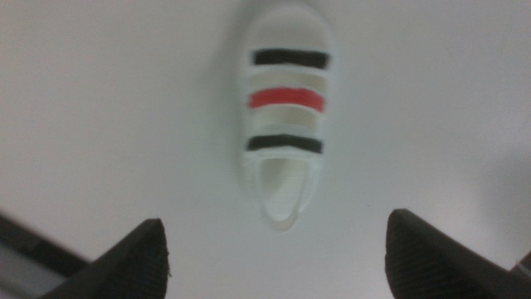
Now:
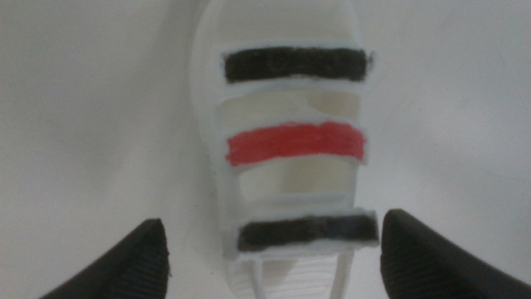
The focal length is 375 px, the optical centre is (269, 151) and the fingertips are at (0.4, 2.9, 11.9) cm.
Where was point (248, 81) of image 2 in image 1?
[264, 65]
